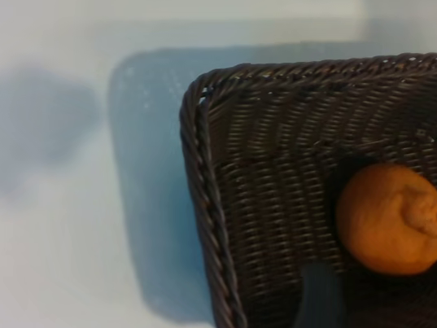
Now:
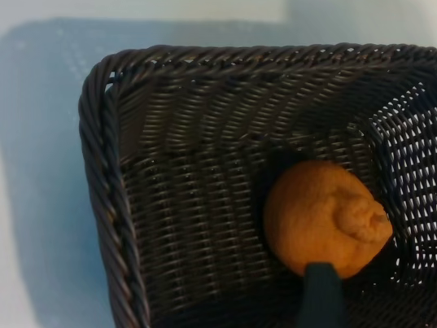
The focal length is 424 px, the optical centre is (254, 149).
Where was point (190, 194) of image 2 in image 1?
[269, 195]
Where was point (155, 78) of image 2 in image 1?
[238, 91]
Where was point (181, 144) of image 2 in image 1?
[260, 150]
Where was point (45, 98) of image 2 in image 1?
[150, 113]
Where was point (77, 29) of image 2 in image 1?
[174, 57]
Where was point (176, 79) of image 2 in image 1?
[256, 91]
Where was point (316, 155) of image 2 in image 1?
[385, 159]
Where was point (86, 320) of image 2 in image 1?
[184, 300]
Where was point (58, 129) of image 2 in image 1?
[160, 139]
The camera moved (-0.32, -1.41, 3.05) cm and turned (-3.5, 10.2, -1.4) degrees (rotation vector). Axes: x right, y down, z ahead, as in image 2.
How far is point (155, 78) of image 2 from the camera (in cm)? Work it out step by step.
In image 1: (238, 91)
Lens distortion: small
Corrected for the turn = (238, 91) rotated by (3.5, -10.2, 1.4) degrees = (162, 61)
Parallax in y = 61 - 78 = -17 px
Pixels from centre = 61 - 149 = -88 px
Depth = (focal length × move down - pixels from centre × move ahead) / parallax = (424 × (-1.41) - (-88) × 3.05) / (-17) = (-597.84 - (-268.4)) / (-17) = -329.44 / (-17) = 19.4 cm
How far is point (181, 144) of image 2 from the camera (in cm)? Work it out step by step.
In image 1: (260, 150)
Lens distortion: small
Corrected for the turn = (260, 150) rotated by (3.5, -10.2, 1.4) degrees = (184, 123)
Parallax in y = 123 - 144 = -21 px
Pixels from centre = 123 - 149 = -26 px
Depth = (focal length × move down - pixels from centre × move ahead) / parallax = (424 × (-1.41) - (-26) × 3.05) / (-21) = (-597.84 - (-79.3)) / (-21) = -518.54 / (-21) = 24.7 cm
